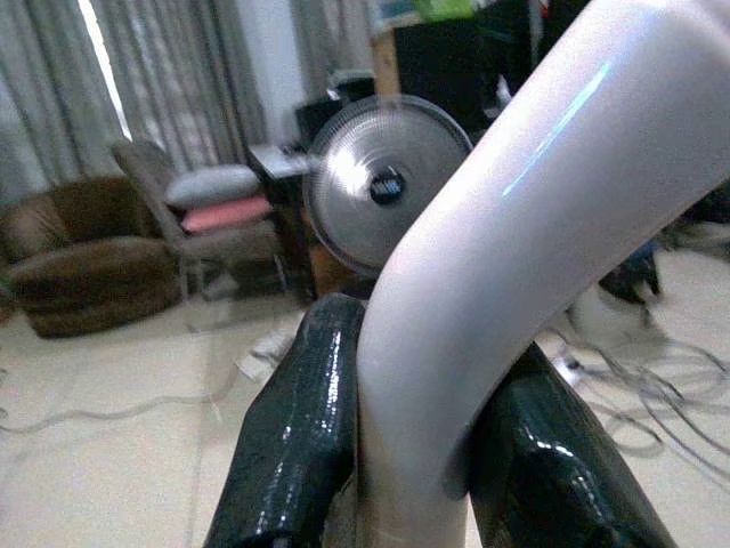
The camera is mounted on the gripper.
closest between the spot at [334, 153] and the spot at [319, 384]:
the spot at [319, 384]
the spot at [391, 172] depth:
41.9 in
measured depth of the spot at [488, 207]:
2.3 in
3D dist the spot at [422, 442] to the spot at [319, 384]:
0.7 in
